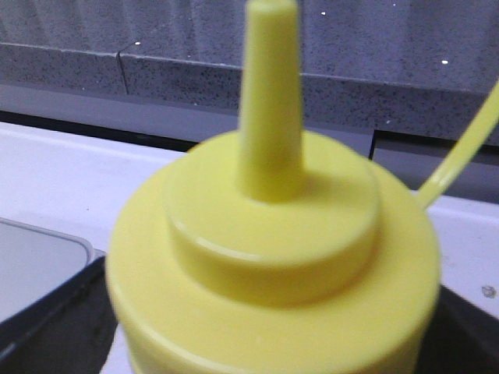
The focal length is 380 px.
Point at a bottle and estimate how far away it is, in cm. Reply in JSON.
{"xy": [273, 253], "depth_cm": 5.4}
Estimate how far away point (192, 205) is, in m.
0.063
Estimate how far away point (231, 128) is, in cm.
36.2
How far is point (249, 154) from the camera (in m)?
0.061
